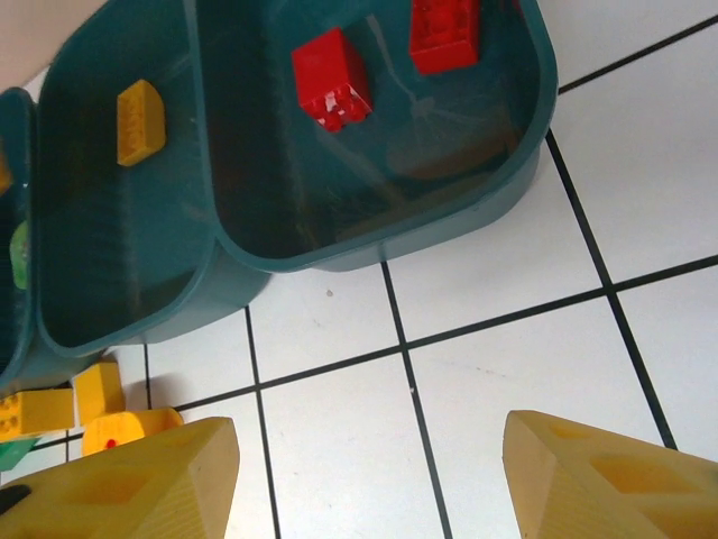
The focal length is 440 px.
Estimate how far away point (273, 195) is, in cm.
25.9
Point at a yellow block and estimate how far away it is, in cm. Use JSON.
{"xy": [140, 107], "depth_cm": 34.5}
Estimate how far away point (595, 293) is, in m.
0.194
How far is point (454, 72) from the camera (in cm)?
24.1
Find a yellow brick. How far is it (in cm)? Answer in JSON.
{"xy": [38, 412], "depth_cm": 33.2}
